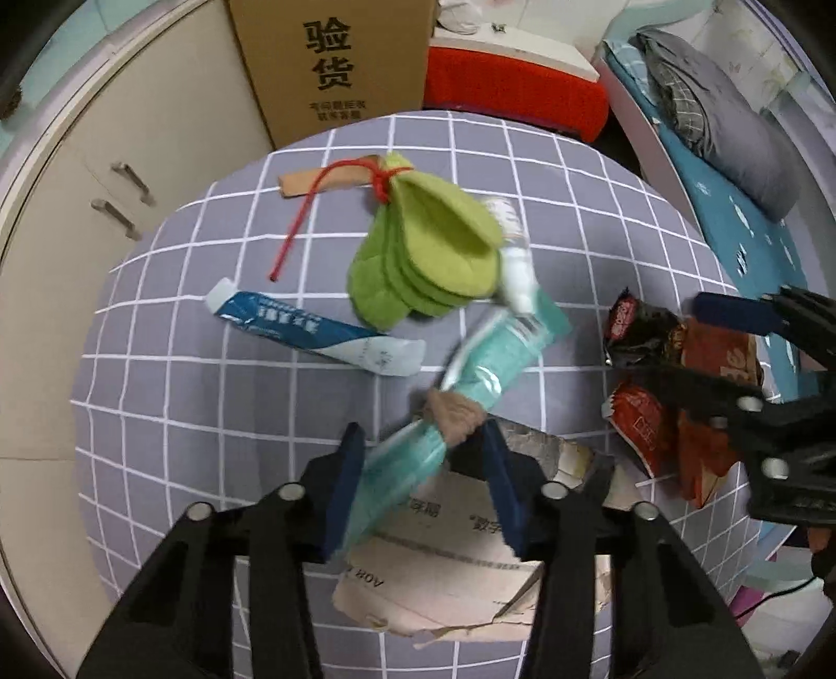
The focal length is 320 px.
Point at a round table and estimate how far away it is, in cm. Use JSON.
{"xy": [220, 397], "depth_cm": 13.1}
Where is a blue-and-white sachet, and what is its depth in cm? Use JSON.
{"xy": [314, 335], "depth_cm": 12.8}
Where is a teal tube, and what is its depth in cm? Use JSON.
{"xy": [471, 376], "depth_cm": 12.8}
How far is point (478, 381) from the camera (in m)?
0.126
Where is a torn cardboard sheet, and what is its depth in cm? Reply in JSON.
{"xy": [450, 570], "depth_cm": 11.0}
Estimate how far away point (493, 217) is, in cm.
11.7
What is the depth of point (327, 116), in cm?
68.6
